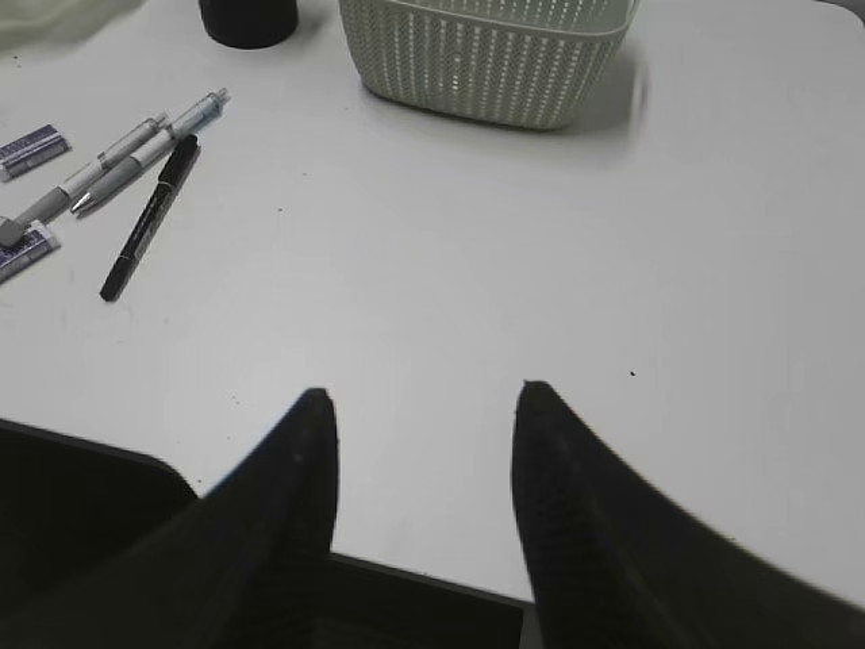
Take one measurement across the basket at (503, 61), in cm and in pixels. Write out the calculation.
Real size ~ 17.6 cm
Edges: (356, 64), (606, 64)
Apparent size = 606 - 356 = 250 px
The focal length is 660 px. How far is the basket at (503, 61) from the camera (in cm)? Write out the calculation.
Depth = focal length * real size / apparent size = 660 * 17.6 / 250 = 46.5 cm
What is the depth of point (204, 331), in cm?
37.9
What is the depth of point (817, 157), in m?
0.488
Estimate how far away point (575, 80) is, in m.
0.444
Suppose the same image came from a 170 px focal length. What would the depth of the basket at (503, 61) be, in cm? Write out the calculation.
Depth = focal length * real size / apparent size = 170 * 17.6 / 250 = 12.0 cm
